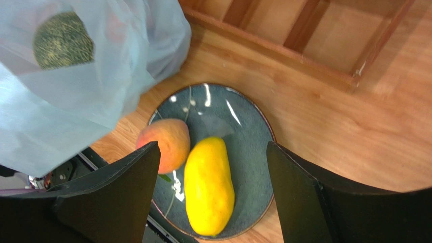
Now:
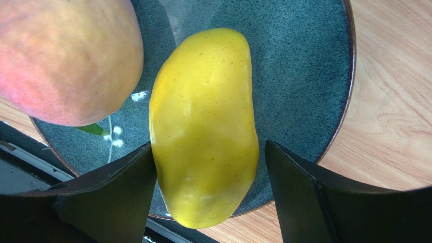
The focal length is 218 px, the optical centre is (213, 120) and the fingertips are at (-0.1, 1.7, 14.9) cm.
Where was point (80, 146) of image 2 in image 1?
[160, 191]
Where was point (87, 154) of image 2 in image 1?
[163, 196]
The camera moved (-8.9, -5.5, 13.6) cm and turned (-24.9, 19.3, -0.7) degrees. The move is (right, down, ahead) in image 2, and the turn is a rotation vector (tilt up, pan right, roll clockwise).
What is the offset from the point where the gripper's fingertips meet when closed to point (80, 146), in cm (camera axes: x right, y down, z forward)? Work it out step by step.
Match in image 1: (160, 191)
Lens distortion: small
With the camera's turn undone = (160, 191) rotated by (24.9, -19.3, 0.7) degrees = (75, 95)
Parallax in y = 95 - 146 = -51 px
Pixels from centre = 95 - 120 = -25 px
Depth = (focal length * move down - pixels from centre * move ahead) / parallax = (218 * (-5.5) - (-25) * 13.6) / (-51) = (-1199 - (-340)) / (-51) = -859 / (-51) = 16.8 cm
Right of the camera = (x - centre x) * depth / focal length = (80 - 213) * 16.8 / 218 = -10.2 cm
Down from the camera = (y - centre y) * depth / focal length = (146 - 120) * 16.8 / 218 = 2.0 cm
From the fingertips = (right, down, depth) - fingertips = (-10.2, 2.0, 16.8) - (-0.1, 1.7, 14.9) = (-10.1, 0.3, 1.9) cm
Between the fingers? no
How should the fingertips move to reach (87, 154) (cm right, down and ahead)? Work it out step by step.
Match in image 1: (163, 196)
Lens distortion: small
With the camera's turn undone = (163, 196) rotated by (24.9, -19.3, 0.7) degrees = (80, 100)
Parallax in y = 100 - 154 = -54 px
Pixels from centre = 100 - 120 = -20 px
Depth = (focal length * move down - pixels from centre * move ahead) / parallax = (218 * (-5.5) - (-20) * 13.6) / (-54) = (-1199 - (-272)) / (-54) = -927 / (-54) = 17.2 cm
Right of the camera = (x - centre x) * depth / focal length = (87 - 213) * 17.2 / 218 = -9.9 cm
Down from the camera = (y - centre y) * depth / focal length = (154 - 120) * 17.2 / 218 = 2.7 cm
From the fingertips = (right, down, depth) - fingertips = (-9.9, 2.7, 17.2) - (-0.1, 1.7, 14.9) = (-9.8, 1.0, 2.3) cm
Between the fingers? no
